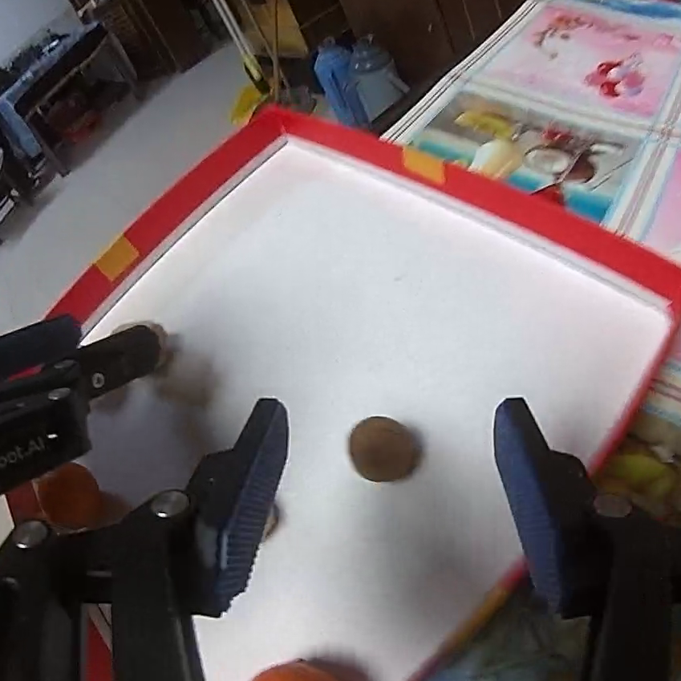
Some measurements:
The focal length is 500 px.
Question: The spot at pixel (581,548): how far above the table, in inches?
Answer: 3.1

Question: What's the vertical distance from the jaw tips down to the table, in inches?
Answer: 1.7

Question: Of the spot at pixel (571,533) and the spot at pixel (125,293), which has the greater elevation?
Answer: spot at pixel (571,533)

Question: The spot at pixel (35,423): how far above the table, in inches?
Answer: 3.5

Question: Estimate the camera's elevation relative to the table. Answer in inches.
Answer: 6.5

